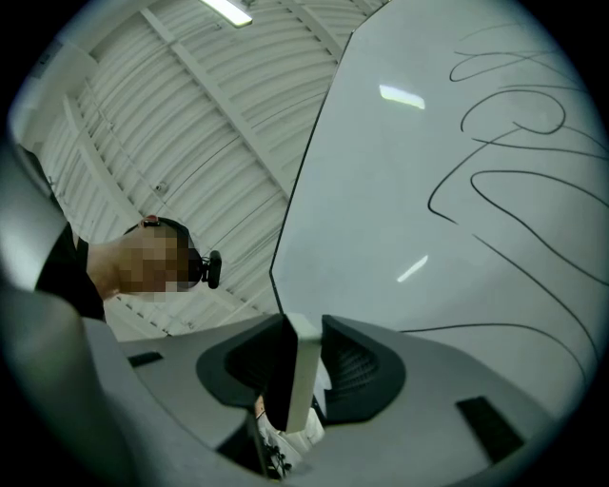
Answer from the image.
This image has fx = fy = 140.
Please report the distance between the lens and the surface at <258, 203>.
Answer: Depth: 1.587 m.
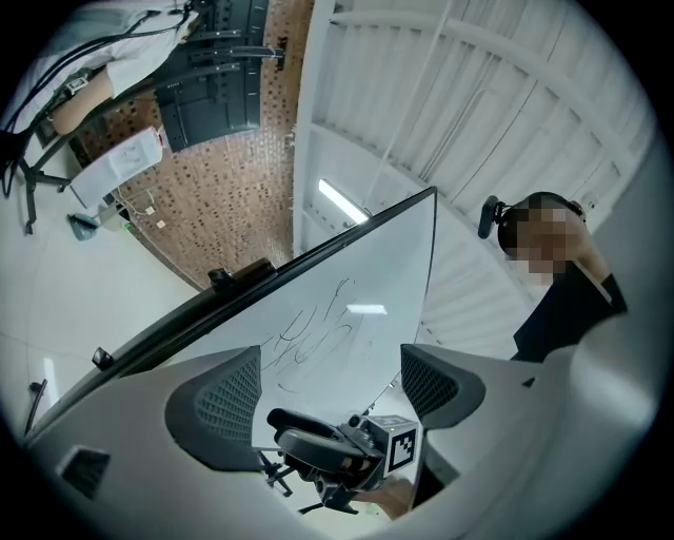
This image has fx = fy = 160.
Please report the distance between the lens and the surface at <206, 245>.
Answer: Depth: 2.127 m.
